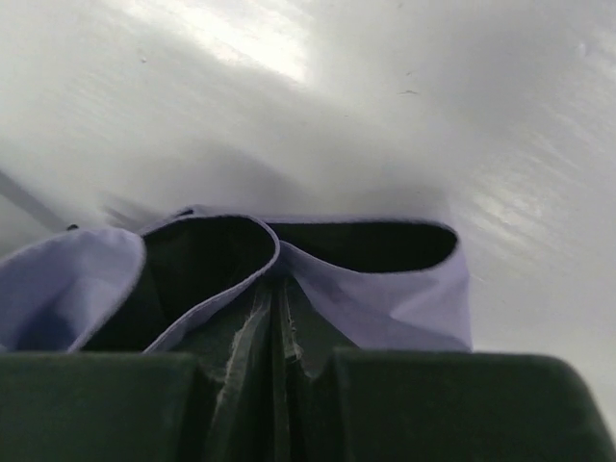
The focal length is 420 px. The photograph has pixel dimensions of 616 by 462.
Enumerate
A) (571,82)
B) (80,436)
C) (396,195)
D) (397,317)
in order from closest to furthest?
(80,436), (571,82), (396,195), (397,317)

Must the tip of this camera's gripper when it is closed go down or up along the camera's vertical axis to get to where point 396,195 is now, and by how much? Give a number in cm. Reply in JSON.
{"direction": "up", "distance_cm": 2.8}

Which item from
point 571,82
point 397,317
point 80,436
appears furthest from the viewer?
point 397,317

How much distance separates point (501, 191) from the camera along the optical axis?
0.389 ft

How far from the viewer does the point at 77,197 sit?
144 millimetres

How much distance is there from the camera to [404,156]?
117 millimetres

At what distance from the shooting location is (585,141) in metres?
0.11

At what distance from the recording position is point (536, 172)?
0.11 metres

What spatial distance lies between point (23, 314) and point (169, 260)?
2.17 inches

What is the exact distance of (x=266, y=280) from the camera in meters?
0.13

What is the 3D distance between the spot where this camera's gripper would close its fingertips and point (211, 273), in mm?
21

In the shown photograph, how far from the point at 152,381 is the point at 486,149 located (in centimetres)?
10.6

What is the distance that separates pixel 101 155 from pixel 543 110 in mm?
129

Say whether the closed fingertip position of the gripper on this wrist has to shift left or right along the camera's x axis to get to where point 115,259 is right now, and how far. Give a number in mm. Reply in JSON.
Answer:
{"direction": "left", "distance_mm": 54}

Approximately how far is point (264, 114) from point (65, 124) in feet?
0.22

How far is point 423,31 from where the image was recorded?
9.9 centimetres

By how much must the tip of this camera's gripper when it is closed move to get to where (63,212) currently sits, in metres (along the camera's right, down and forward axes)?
(-0.079, -0.025, 0.001)

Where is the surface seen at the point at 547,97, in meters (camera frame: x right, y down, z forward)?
(0.057, -0.032, 0.103)

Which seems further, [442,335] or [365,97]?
[442,335]

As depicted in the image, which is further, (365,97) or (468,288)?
(468,288)

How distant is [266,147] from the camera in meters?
0.12

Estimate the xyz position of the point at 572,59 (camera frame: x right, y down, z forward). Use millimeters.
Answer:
(60, -39, 98)

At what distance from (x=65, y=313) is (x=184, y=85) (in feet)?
0.30

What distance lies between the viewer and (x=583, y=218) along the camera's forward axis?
0.391 ft

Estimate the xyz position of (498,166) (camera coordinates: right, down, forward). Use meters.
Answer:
(0.051, -0.017, 0.115)

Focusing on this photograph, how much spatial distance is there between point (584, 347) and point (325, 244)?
0.09 m
